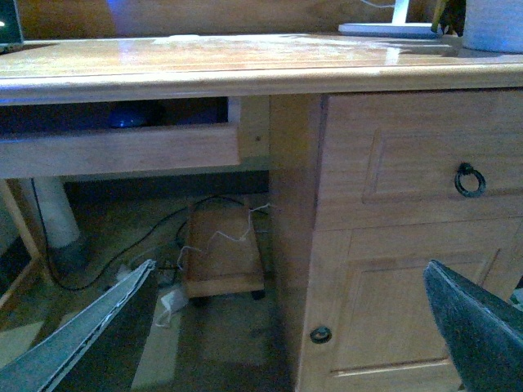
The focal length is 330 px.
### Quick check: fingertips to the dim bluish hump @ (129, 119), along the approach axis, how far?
Around 28.9 cm forward.

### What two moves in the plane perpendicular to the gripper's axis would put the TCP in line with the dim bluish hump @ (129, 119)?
Shift 16.0 cm to the left and 3.6 cm down.

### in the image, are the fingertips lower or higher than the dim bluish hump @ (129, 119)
The fingertips are lower in the image.

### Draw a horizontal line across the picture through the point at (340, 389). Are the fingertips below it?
No.

